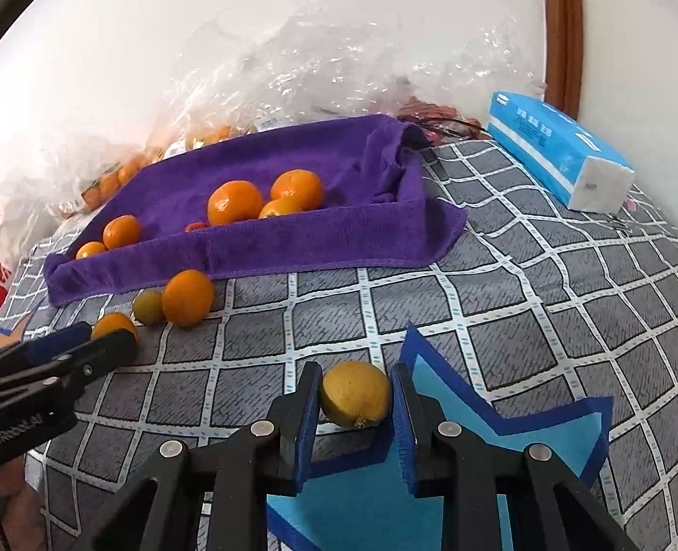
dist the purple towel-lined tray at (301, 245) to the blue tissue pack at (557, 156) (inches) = 8.7
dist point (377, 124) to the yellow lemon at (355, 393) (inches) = 11.3
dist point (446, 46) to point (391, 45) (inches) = 7.1
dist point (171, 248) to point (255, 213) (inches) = 2.5
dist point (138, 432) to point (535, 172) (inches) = 13.9
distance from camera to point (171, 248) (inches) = 7.1
